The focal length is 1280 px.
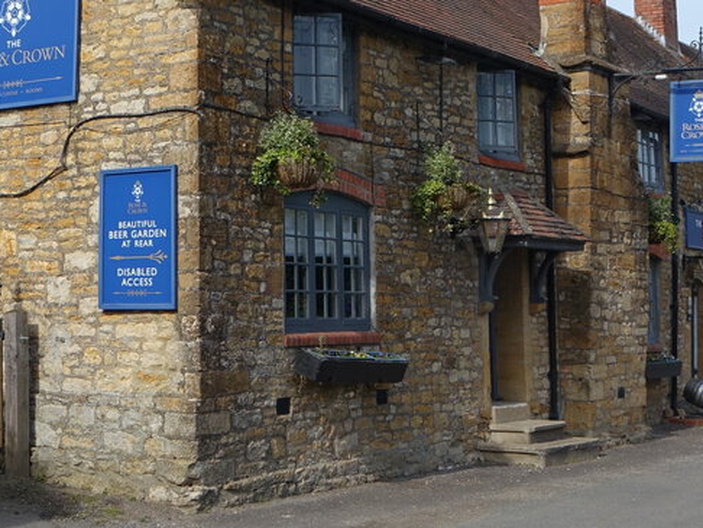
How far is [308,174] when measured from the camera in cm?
1211

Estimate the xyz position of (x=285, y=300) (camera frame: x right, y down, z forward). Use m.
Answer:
(-0.66, 0.35, 12.71)

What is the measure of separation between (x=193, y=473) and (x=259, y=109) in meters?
3.53

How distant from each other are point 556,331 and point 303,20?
6.56 meters

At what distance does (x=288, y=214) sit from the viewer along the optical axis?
41.9 feet

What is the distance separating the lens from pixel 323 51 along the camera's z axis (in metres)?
13.2

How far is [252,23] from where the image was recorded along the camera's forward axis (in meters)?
12.4

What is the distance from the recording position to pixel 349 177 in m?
13.4

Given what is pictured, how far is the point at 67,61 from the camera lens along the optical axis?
12438 mm

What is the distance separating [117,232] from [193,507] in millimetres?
2608

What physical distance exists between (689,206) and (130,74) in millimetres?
13569

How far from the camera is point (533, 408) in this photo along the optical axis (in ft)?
56.5

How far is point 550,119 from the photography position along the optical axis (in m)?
18.0

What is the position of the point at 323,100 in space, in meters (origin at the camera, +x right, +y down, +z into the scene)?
(-0.29, -1.70, 13.23)

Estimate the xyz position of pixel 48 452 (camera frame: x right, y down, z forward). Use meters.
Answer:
(-2.95, 1.83, 12.43)

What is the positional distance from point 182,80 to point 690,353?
1429 centimetres

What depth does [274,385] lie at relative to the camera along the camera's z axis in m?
12.5

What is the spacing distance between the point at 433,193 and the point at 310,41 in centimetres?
240
